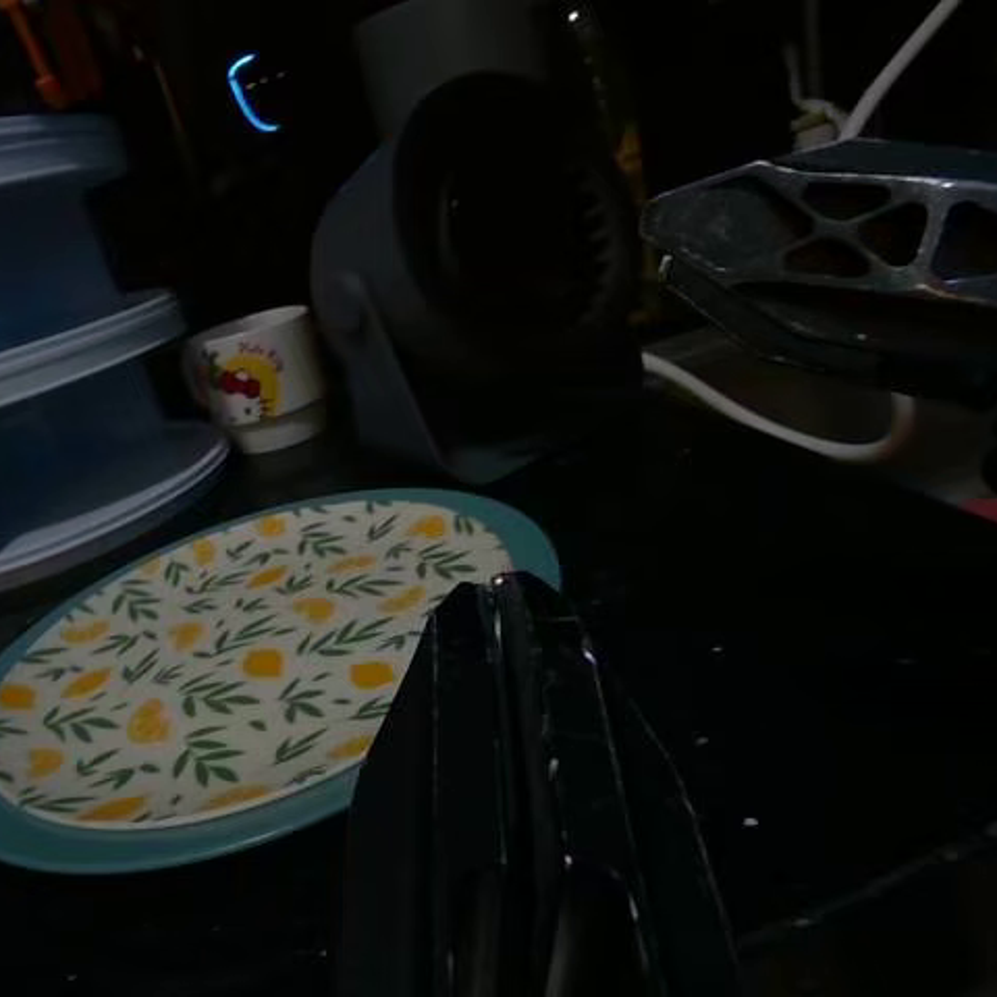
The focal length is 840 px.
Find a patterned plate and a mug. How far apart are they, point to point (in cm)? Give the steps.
Patterned plate: at (225, 676), depth ≈ 29.1 cm
Mug: at (252, 368), depth ≈ 53.2 cm
Gap across the image ≈ 14.9 cm
Depth gap = 53.2 − 29.1 = 24.1 cm
Total distance = √(gap across the image² + depth gap²) = √(14.9² + 24.1²) = 28.3 cm
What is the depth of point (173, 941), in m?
0.201
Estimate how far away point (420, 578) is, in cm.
32.4
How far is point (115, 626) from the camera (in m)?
0.344
